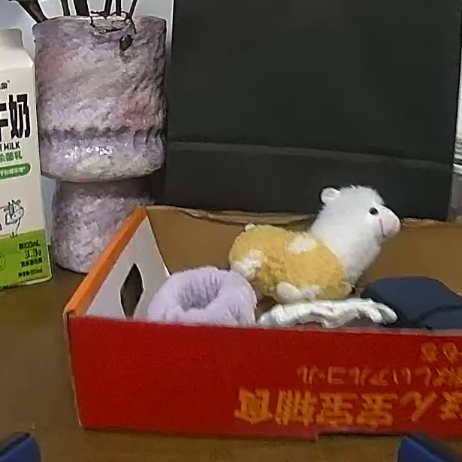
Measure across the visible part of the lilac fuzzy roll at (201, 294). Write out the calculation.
Physical size ≈ 6.5 cm
Endpoints: (155, 293), (256, 297)
Apparent size = √((256 − 155)² + (297 − 293)²) = 101 px
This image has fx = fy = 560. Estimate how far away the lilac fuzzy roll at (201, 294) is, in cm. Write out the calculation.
Distance from the camera = focal length × physical size ÷ apparent size = 560 × 6.5 ÷ 101 = 36.0 cm
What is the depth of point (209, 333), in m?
0.272
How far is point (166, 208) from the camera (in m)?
0.482
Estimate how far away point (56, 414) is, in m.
0.320
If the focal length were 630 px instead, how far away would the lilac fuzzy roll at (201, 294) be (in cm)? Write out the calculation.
Distance from the camera = focal length × physical size ÷ apparent size = 630 × 6.5 ÷ 101 = 40.5 cm
